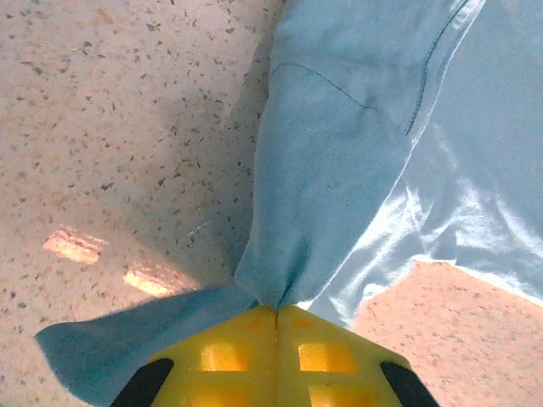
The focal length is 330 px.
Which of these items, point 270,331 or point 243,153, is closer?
point 270,331

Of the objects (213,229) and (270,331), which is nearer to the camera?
(270,331)

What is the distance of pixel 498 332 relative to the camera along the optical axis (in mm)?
249

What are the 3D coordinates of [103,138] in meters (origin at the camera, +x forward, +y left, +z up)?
(0.158, 0.081, 0.031)

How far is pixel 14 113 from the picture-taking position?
14.8cm

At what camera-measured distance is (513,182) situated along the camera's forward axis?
21.2 centimetres

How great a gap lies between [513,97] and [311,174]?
145 mm

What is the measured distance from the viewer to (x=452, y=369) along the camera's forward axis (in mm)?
248

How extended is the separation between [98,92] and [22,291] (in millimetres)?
108

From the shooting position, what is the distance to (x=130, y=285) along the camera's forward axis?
17.8cm

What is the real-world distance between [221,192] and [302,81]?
0.231 ft

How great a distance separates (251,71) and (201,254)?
0.100m

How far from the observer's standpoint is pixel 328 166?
161 millimetres

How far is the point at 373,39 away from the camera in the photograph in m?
0.172

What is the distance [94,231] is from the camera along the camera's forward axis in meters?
0.167

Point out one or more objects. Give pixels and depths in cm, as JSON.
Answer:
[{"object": "bunched sleeve", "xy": [322, 195], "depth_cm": 15.6}]

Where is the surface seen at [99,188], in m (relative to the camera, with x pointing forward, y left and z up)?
(0.163, 0.085, 0.007)

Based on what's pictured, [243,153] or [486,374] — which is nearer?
[243,153]
